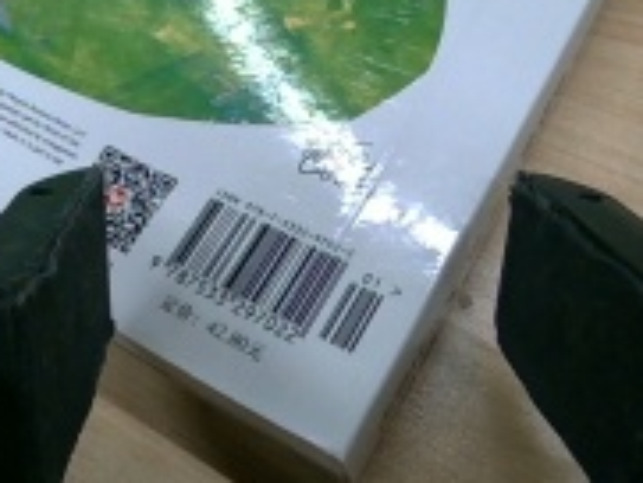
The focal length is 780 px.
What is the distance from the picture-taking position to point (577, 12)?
0.130m

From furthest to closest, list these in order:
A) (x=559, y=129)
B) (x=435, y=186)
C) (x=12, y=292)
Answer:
1. (x=559, y=129)
2. (x=435, y=186)
3. (x=12, y=292)

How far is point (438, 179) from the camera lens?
115 mm

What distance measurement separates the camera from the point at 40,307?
0.068 m

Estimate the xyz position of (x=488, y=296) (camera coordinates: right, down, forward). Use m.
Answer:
(0.026, 0.008, 0.124)

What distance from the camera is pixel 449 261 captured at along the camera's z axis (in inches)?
4.09

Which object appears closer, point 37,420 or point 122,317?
point 37,420

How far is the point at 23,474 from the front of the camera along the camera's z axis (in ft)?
0.224

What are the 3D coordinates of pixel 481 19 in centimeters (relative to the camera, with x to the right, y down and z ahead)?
(2.6, -3.7, 12.9)

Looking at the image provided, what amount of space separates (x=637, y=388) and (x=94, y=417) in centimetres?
8.0

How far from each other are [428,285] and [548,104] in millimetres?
56

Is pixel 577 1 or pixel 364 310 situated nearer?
pixel 364 310

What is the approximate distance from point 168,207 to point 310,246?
22mm

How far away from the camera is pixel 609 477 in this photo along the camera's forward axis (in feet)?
0.258

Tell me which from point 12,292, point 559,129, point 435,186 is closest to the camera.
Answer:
point 12,292

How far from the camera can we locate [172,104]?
0.403 ft

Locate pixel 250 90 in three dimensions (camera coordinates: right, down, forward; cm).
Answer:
(-1.2, -2.5, 12.4)

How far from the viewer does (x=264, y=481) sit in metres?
0.113

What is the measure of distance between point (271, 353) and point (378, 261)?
20mm

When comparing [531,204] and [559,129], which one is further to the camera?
[559,129]

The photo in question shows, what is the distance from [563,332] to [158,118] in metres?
0.070

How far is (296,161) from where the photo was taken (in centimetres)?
11.8

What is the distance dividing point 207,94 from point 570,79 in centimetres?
6.6
